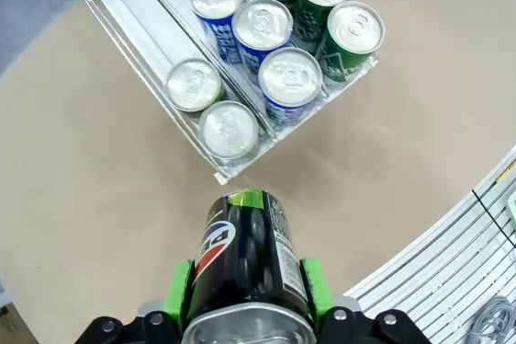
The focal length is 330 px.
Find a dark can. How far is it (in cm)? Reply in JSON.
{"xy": [249, 331], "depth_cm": 10.3}
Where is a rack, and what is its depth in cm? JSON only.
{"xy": [140, 0], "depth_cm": 41.9}
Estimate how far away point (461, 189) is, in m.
0.393
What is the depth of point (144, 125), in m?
0.422
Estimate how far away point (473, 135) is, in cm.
39.1
